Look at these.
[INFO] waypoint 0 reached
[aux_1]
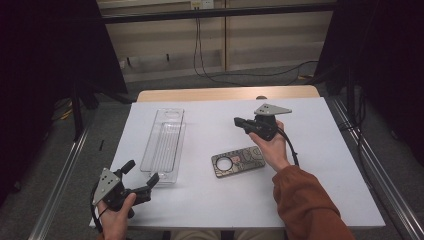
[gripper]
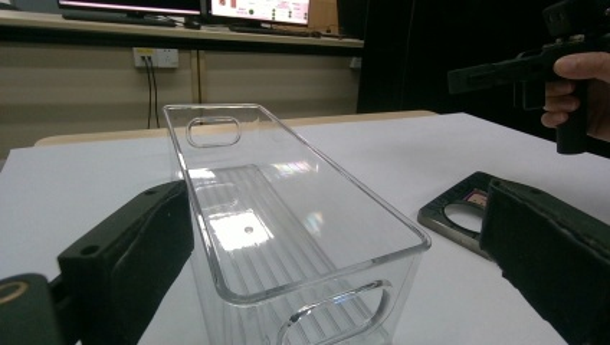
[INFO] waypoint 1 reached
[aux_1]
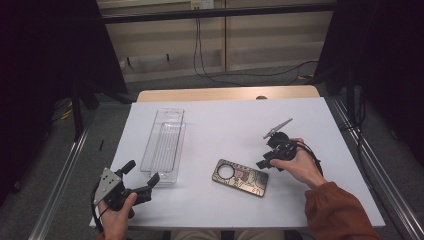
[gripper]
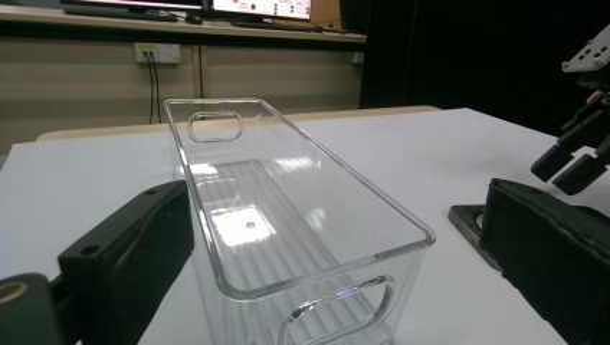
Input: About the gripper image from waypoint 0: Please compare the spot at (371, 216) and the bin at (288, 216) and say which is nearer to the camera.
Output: the spot at (371, 216)
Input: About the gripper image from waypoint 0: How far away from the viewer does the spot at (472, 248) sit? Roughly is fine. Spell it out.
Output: twenty-six centimetres
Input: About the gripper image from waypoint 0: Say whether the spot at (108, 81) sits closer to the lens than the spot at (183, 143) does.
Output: no
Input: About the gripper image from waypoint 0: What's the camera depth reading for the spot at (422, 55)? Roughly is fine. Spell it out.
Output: one hundred fifty-three centimetres
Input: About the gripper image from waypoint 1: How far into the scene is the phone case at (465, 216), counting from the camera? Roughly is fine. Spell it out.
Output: twenty-eight centimetres
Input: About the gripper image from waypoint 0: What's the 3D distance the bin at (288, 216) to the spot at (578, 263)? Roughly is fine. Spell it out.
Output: twenty-three centimetres
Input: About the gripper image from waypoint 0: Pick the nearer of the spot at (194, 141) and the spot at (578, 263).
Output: the spot at (578, 263)
